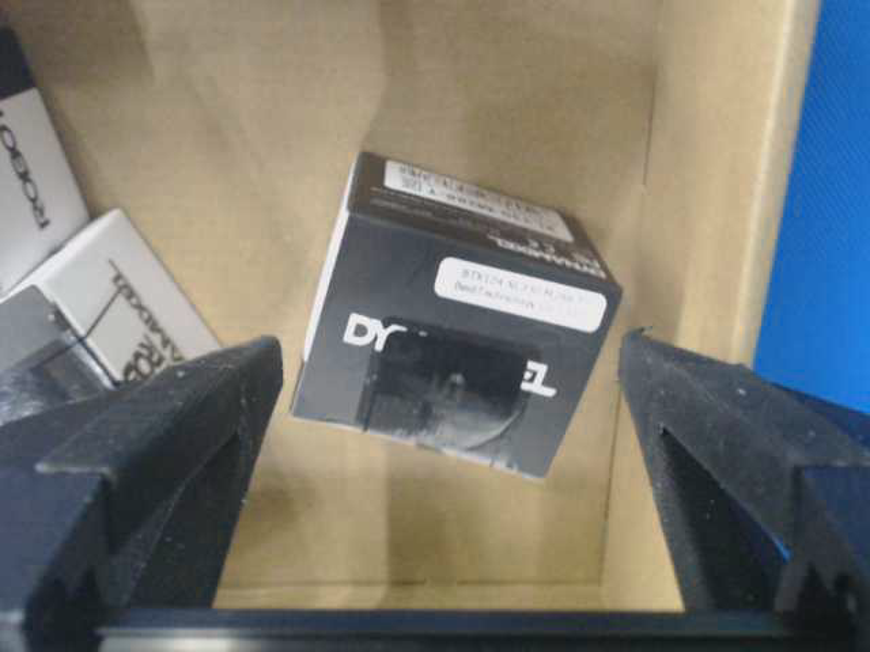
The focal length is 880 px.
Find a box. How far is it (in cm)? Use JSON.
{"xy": [457, 332], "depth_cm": 18.1}
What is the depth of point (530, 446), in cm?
19.3
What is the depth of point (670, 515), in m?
0.14
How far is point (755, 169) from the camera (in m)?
0.16
